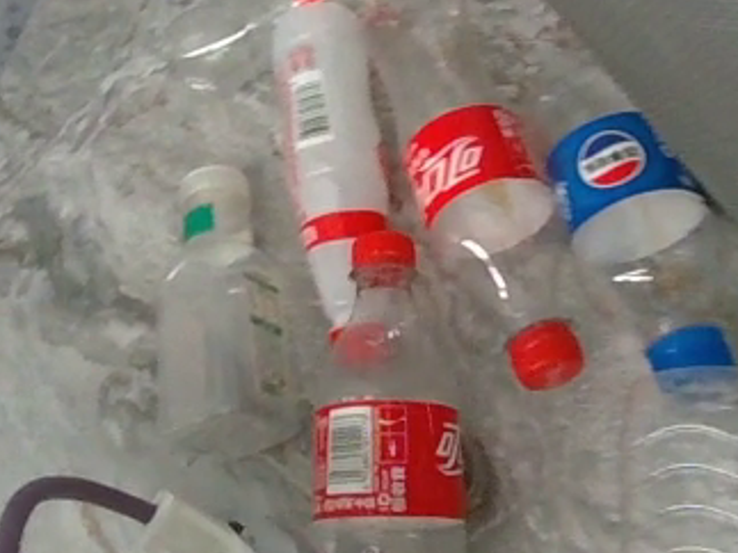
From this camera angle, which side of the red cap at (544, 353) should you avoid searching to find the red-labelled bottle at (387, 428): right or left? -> Right.
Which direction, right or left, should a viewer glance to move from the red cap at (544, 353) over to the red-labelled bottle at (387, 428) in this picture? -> Left.
